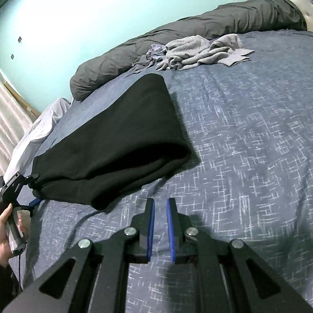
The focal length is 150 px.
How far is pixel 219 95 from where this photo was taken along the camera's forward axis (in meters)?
0.229

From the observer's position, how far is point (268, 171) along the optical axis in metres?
0.120

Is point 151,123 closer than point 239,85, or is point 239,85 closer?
point 151,123

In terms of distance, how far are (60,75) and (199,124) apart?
160.9 centimetres

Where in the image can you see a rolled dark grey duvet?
(184, 27)

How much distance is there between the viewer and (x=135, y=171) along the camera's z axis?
18.3 cm

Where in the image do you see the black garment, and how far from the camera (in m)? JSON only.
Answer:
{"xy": [122, 135], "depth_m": 0.202}

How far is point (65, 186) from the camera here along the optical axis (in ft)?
0.799

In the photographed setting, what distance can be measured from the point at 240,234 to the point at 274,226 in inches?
1.29

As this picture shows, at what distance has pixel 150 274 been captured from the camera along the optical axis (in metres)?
0.108

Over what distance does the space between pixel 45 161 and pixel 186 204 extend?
383mm

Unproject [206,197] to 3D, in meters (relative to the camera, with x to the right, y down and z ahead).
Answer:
(0.052, 0.042, 0.141)

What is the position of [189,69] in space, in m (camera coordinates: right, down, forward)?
(0.098, -0.267, 0.384)

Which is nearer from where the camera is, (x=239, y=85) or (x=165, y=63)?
(x=239, y=85)

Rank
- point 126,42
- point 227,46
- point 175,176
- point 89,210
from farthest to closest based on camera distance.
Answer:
point 126,42 > point 227,46 > point 89,210 > point 175,176

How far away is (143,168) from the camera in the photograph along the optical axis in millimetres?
183

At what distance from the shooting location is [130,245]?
0.066 m

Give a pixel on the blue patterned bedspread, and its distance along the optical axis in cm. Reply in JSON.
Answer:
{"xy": [256, 149], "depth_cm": 14.1}

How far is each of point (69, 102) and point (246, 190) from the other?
1549 millimetres

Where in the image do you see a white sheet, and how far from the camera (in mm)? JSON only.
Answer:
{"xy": [40, 125], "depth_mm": 1057}

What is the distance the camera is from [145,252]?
0.197ft
